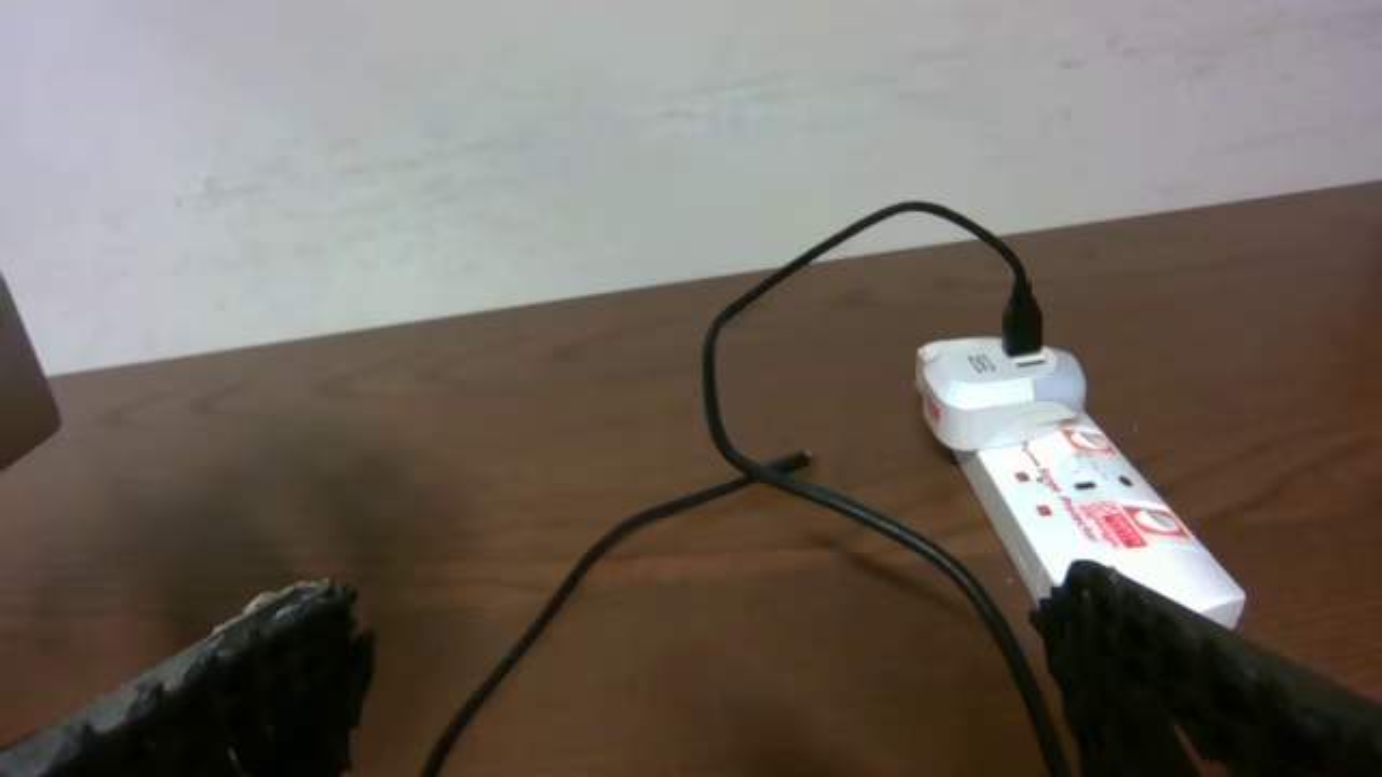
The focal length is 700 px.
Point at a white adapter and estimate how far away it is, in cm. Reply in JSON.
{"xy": [1072, 506], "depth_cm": 28.7}
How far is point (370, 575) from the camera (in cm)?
36.2
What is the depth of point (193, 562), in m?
0.396
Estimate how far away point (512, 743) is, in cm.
26.9
